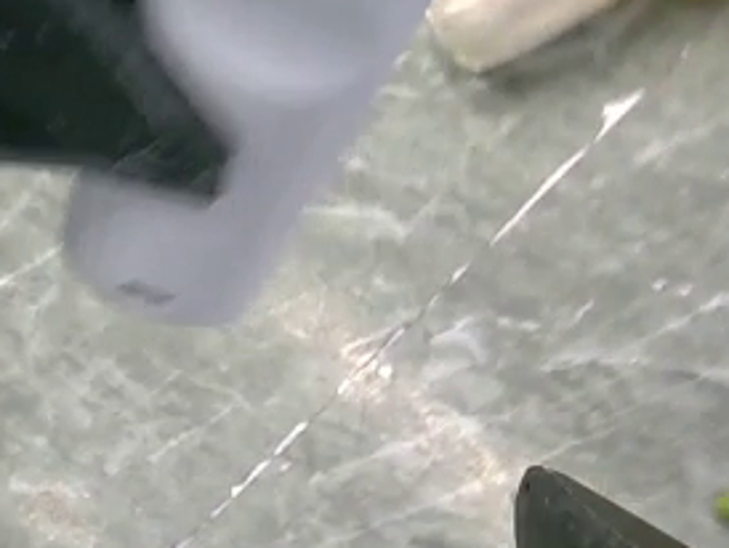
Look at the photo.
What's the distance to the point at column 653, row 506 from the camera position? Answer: In camera coordinates, the point at column 653, row 506 has a depth of 0.419 m.
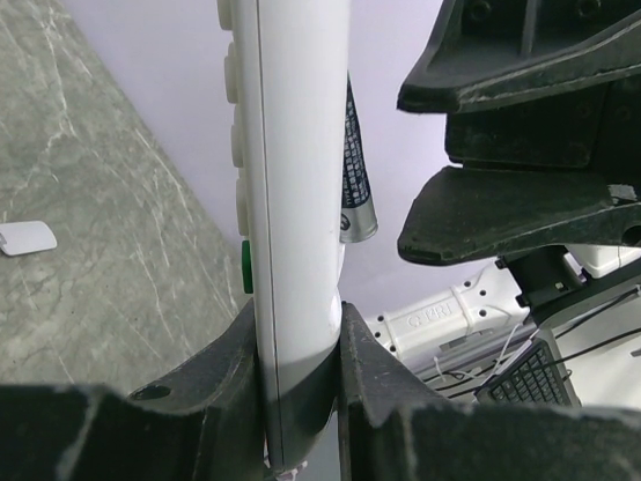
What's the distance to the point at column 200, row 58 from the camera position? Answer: In camera coordinates, the point at column 200, row 58 has a depth of 0.690 m.
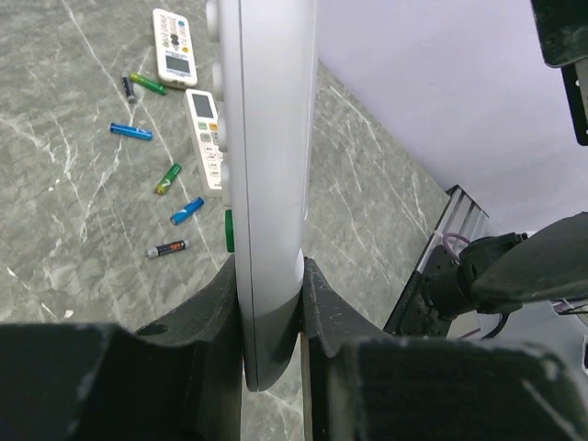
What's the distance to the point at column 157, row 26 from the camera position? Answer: In camera coordinates, the point at column 157, row 26 has a depth of 0.476 m.
